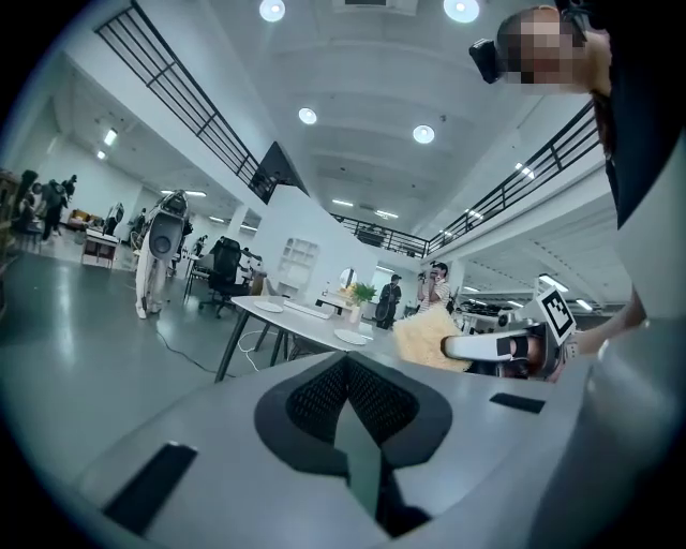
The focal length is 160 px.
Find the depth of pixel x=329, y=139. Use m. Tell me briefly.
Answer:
Estimated at 4.98 metres.
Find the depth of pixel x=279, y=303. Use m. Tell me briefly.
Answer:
Estimated at 0.98 metres.
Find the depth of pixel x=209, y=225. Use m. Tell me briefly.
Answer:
Estimated at 6.13 metres.
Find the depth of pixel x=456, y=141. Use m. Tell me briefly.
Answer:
Estimated at 3.41 metres.
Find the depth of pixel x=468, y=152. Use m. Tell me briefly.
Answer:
Estimated at 3.24 metres.
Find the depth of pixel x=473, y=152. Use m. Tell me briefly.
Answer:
Estimated at 3.09 metres.
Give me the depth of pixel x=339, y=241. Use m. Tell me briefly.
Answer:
Estimated at 4.51 metres.
